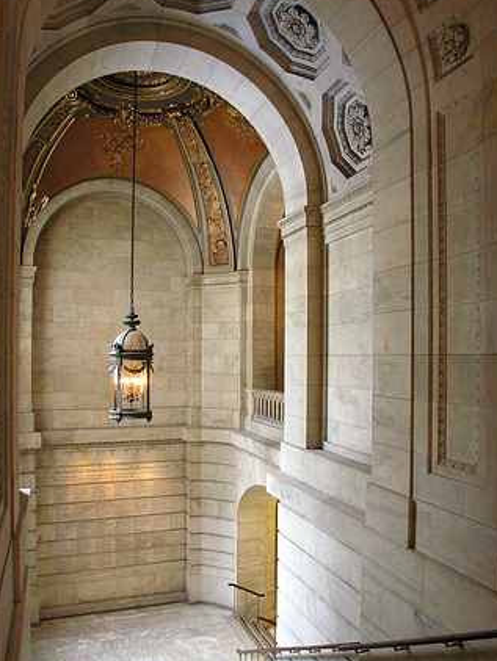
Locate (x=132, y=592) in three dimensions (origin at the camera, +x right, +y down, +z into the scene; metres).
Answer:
(-2.73, 6.18, 12.81)

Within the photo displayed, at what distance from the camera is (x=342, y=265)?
761cm

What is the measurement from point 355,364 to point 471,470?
279 centimetres

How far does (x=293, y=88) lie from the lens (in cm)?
789

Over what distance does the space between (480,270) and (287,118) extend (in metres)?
4.56

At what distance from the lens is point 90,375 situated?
12689 millimetres

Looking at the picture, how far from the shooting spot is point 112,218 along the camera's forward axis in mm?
12997

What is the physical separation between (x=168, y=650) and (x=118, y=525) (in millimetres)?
3132

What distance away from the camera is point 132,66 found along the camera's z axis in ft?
25.6

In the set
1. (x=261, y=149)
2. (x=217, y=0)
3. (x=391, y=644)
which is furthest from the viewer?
(x=261, y=149)

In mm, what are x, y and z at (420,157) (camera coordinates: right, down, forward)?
(1574, -1576, 5170)

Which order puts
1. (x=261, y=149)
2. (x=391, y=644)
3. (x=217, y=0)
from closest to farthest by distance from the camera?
(x=391, y=644), (x=217, y=0), (x=261, y=149)

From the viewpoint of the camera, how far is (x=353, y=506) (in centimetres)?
653

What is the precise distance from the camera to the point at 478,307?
14.7 feet

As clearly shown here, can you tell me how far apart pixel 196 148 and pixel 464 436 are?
9.00 meters

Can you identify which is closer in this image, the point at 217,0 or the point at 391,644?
the point at 391,644

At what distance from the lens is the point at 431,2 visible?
4.96 meters

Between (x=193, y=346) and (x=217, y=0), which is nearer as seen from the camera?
(x=217, y=0)

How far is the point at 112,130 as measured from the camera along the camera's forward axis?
1143 cm

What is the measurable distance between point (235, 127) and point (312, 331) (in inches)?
206

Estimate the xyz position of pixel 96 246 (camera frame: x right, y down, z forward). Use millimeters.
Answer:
(-3516, -1925, 12896)

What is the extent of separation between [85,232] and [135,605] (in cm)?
875

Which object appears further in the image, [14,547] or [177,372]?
[177,372]
